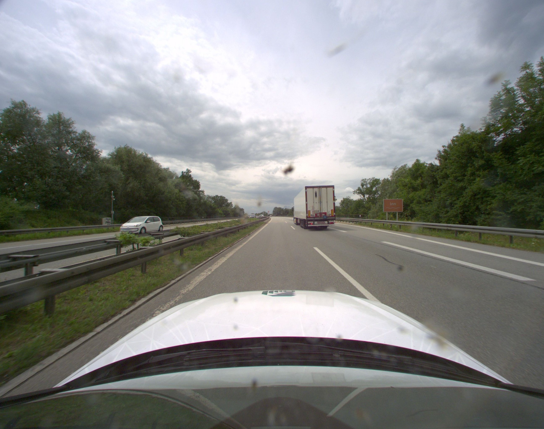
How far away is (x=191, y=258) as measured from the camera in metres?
6.88

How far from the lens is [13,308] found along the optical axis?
2208mm

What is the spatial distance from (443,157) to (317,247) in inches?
728

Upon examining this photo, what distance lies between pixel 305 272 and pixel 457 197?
52.4 feet

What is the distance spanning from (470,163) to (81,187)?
1672 inches

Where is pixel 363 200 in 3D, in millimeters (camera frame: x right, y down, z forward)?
(32736, -4552, 76042)

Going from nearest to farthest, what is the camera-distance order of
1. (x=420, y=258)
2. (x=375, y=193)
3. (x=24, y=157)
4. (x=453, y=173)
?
(x=420, y=258) → (x=453, y=173) → (x=24, y=157) → (x=375, y=193)

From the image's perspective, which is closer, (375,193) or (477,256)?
(477,256)

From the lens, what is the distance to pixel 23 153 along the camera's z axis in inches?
848

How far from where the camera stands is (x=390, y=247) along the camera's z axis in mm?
9110

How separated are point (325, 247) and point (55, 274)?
8928mm

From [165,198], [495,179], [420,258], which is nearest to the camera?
[420,258]

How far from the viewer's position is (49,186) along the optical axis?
22.7m

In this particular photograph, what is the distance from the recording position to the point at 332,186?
17100 mm

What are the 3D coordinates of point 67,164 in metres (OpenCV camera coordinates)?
(-24.96, -5.71, 24.36)

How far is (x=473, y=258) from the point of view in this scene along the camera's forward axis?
6594mm

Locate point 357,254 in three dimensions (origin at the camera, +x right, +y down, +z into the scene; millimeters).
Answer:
(3097, 1548, 7671)

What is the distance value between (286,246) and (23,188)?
29620mm

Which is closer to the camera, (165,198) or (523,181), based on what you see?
(523,181)

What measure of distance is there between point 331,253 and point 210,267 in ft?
15.0

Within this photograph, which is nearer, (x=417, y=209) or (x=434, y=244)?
(x=434, y=244)

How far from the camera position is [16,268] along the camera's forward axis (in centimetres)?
350

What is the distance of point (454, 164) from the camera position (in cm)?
1517
